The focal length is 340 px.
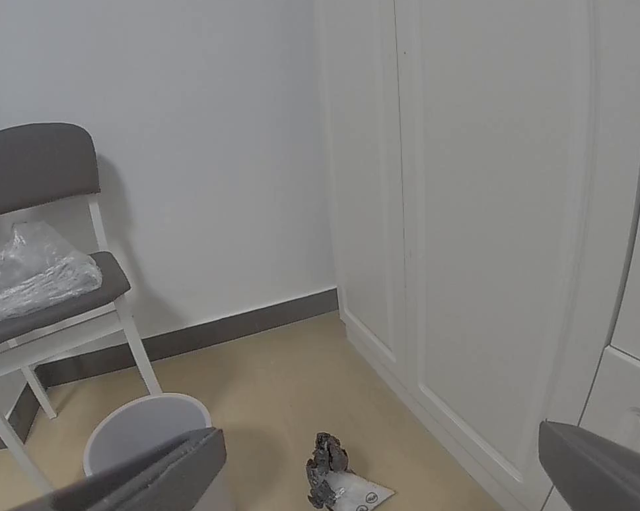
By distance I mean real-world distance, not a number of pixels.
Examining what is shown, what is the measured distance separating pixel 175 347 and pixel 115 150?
0.659 m

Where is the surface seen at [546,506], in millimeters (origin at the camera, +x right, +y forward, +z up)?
(331, 373, -390)

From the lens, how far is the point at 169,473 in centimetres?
6.8

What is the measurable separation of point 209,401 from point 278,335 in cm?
36.3

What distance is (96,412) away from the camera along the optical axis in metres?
0.886

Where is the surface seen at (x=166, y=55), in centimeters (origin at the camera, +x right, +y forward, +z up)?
(-46.4, 88.9, 57.6)

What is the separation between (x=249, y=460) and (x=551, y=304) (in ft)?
2.329

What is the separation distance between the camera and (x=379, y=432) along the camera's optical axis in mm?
746

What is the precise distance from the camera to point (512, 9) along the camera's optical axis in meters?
0.291

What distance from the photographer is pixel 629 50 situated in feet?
0.625

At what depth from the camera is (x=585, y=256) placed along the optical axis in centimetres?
28.2

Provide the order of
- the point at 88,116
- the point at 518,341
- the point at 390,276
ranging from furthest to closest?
the point at 88,116, the point at 390,276, the point at 518,341

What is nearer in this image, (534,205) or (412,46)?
(534,205)

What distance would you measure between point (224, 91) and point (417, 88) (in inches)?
27.60

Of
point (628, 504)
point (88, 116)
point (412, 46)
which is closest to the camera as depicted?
point (628, 504)

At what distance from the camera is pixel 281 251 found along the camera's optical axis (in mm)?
1193

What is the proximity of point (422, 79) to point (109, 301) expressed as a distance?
26.05 inches

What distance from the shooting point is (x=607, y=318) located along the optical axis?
0.871 ft

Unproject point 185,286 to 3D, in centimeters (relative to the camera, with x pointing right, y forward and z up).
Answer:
(-44.7, 111.2, -10.0)

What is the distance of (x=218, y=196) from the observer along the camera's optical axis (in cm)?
106.9

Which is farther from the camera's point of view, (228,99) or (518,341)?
(228,99)

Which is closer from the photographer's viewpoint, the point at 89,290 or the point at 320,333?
the point at 89,290

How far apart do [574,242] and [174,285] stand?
1100 millimetres
